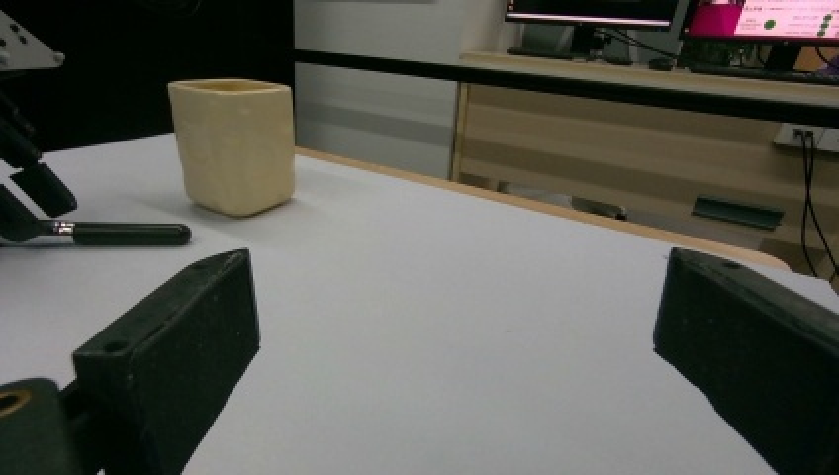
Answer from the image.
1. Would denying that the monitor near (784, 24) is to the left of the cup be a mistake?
No
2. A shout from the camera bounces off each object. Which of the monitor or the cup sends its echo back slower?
The monitor
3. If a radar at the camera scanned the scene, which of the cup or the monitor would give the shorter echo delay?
The cup
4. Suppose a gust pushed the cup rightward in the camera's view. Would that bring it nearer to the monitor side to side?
Yes
